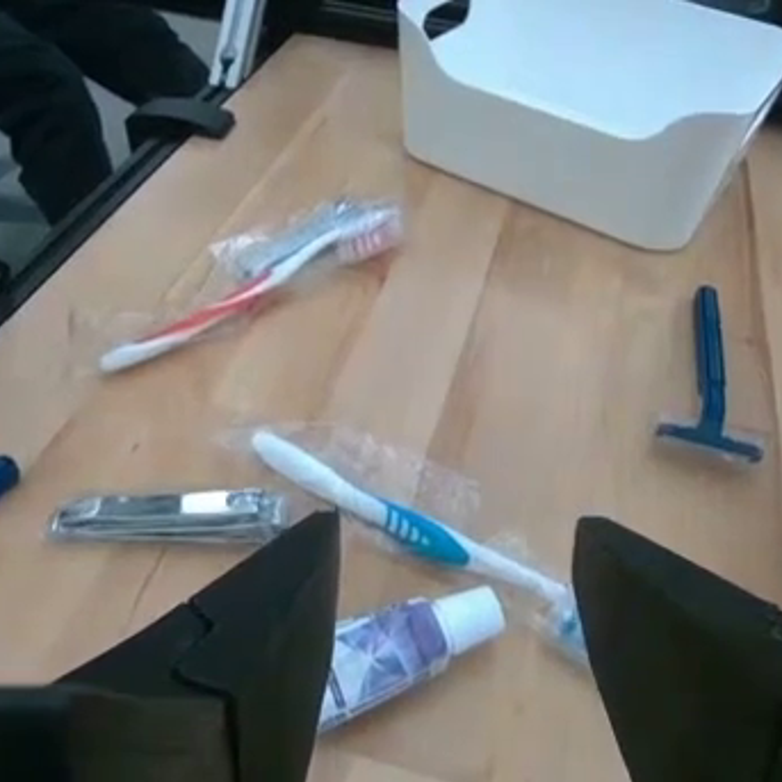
In the camera's view, which direction should the gripper travel to get farther from the red toothbrush located at (233, 302), left or right?
A. right
B. left
A
Turned a quarter turn clockwise, would the red toothbrush located at (233, 302) sit above the small tube located at (406, 646) in the picture?
A. no
B. yes
B
If a detector's box slid from the silvery nail clipper located at (172, 518) onto the blue-and-white toothbrush located at (388, 514) by mistake, did it slide left or right?
A. right
B. left
A
If the image is read out row by row starting from the top, is the red toothbrush located at (233, 302) reached before the blue-and-white toothbrush located at (388, 514)?
A. yes
B. no
A
If a bug swapped left and right in a detector, which object would it wrongly call the right one, the silvery nail clipper located at (172, 518) or the blue-and-white toothbrush located at (388, 514)?
A. the silvery nail clipper
B. the blue-and-white toothbrush
A
If this scene were split into depth-ordered layers for compositing, would the layer for the small tube located at (406, 646) sit below the layer for the red toothbrush located at (233, 302)?
A. no
B. yes
A
